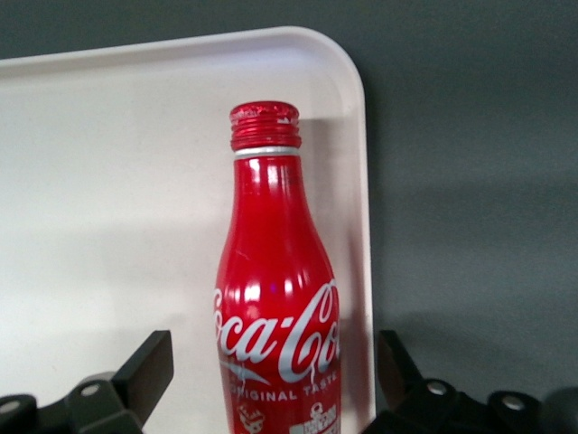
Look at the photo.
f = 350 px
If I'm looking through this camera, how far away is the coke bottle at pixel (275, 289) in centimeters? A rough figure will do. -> 13 centimeters
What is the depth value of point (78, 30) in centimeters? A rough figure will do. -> 18 centimeters
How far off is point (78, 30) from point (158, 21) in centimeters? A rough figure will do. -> 5 centimeters
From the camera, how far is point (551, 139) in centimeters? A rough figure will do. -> 16 centimeters
